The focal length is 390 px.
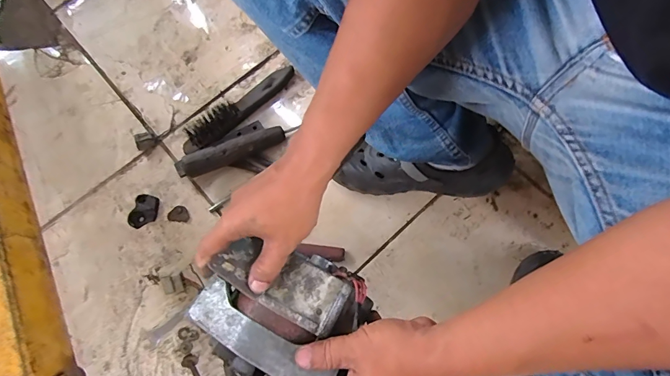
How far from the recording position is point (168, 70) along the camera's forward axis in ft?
2.475

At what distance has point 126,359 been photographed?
1.890ft

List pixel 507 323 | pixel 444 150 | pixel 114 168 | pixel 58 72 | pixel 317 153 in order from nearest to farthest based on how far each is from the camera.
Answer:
pixel 507 323 < pixel 317 153 < pixel 444 150 < pixel 114 168 < pixel 58 72

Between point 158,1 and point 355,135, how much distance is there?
710 millimetres

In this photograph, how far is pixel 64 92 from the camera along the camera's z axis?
0.746m

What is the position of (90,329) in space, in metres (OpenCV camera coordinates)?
(-0.359, 0.208, 0.596)

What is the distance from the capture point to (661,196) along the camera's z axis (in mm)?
252

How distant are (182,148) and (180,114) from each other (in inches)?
2.67

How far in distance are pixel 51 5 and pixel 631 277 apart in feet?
3.445

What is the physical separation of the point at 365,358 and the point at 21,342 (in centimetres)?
37.7

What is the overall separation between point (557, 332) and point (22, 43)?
1006mm

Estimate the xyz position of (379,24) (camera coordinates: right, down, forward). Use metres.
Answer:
(0.032, -0.117, 0.277)

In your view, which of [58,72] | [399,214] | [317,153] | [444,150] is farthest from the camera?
[58,72]

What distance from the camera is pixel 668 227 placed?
0.198 meters

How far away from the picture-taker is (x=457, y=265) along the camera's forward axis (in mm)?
585

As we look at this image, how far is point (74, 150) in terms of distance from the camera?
2.299 ft

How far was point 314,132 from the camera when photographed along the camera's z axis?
1.018 ft

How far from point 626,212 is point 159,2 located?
0.881 metres

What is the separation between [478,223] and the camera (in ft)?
1.978

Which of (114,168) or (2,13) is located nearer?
(114,168)

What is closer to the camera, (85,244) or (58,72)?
(85,244)

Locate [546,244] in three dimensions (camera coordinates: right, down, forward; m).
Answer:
(0.324, 0.086, 0.578)

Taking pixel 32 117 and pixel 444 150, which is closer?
pixel 444 150
